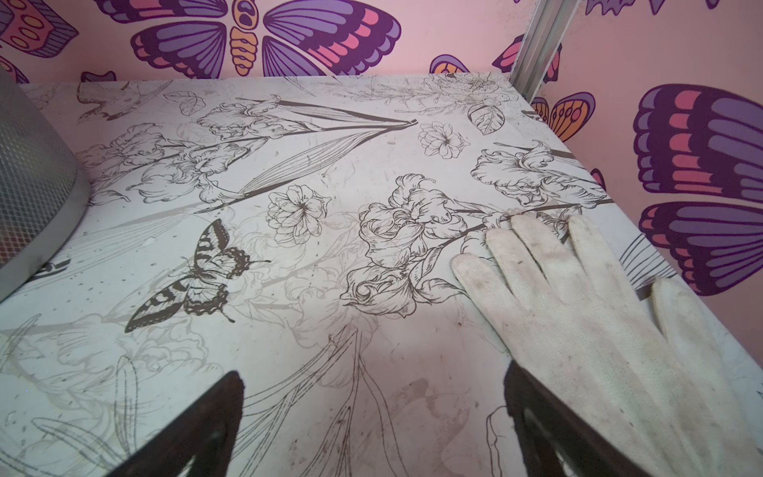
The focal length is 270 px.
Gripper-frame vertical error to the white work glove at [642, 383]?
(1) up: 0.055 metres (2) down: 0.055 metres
(2)
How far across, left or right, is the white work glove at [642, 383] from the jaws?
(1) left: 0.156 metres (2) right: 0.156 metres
(2)
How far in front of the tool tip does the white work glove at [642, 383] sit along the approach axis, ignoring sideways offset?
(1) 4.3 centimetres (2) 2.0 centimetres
(1)
